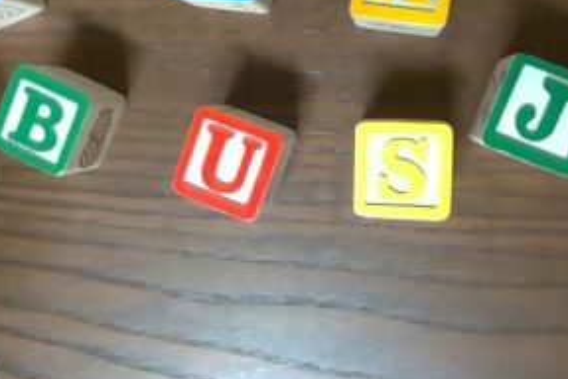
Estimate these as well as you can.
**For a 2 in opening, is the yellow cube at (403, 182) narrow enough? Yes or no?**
Yes.

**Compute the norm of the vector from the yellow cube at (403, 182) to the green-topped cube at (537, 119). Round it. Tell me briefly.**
They're about 2 in apart.

